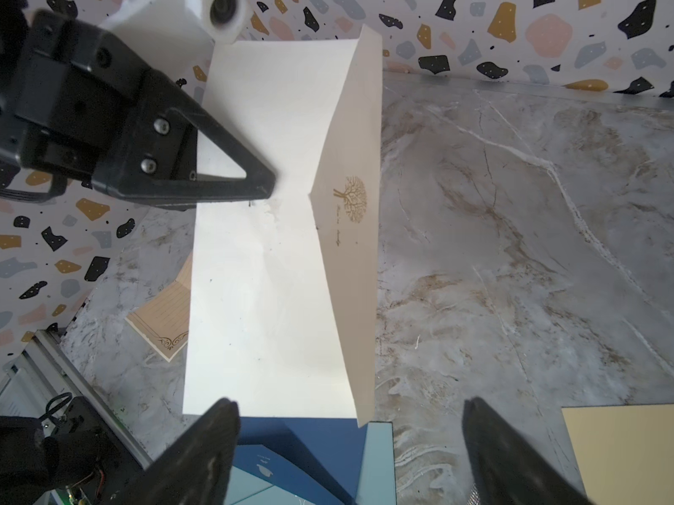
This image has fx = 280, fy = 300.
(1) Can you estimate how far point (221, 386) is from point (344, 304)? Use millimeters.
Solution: They're about 86 mm apart.
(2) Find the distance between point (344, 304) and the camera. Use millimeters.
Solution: I'd estimate 162 mm.
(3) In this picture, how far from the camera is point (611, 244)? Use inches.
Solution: Close to 12.5 in.
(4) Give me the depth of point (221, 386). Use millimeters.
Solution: It's 171 mm away.
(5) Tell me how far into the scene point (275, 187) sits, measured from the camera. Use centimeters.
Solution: Roughly 16.6 cm.
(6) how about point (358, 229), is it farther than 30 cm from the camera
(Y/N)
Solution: N
